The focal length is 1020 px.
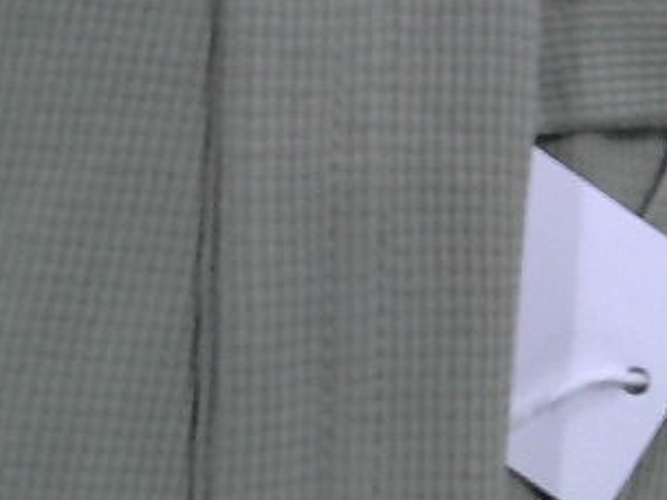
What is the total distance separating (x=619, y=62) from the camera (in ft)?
0.479

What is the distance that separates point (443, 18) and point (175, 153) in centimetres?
3.9

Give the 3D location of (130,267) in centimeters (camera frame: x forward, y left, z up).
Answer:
(13.4, 2.7, -0.2)

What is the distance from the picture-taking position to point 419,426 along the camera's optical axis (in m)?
0.129

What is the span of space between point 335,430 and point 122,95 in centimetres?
5.2

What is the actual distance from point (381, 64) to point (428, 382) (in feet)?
0.138

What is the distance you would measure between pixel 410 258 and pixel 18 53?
5.8cm

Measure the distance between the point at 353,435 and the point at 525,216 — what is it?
3.6 cm

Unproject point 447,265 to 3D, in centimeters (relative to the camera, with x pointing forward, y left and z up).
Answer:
(13.2, -1.5, -0.2)

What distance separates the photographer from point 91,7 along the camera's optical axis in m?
0.138

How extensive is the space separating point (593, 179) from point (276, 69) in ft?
0.158

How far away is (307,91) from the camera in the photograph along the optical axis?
0.135 metres

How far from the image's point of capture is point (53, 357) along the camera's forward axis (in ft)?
0.433

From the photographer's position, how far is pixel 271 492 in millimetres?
130

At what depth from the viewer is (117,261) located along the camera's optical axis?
0.439 feet

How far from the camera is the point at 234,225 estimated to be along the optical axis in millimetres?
133

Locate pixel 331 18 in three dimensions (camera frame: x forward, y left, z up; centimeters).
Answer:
(13.7, 0.0, 3.0)

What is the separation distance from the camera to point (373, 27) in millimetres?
137
